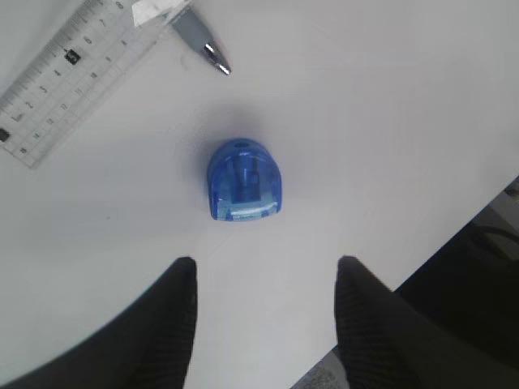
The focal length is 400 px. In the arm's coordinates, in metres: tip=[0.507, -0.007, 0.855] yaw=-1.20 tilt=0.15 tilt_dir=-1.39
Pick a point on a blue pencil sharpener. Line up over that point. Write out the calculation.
Blue pencil sharpener: at (244, 176)
Going straight down, the gripper lands at: (243, 186)
Error right in the image ≈ 0.001 m
Error up in the image ≈ 0.005 m
Image right, in the arm's axes = (cos(yaw), sin(yaw)) = (cos(-1.20), sin(-1.20)) = (0.362, -0.932)
Image up, in the arm's axes = (-sin(yaw), cos(yaw)) = (0.932, 0.362)
Move = error right × image right + error up × image up = 0.001 × (0.362, -0.932) + 0.005 × (0.932, 0.362) = (0.005, 0.001) m
Goal = tip + move = (0.507, -0.007) + (0.005, 0.001) = (0.512, -0.006) m
Distance to move = √(0.005² + 0.001²) = 0.005 m
Already lined up (within 0.02 m)? 0.005 < 0.02, so yes
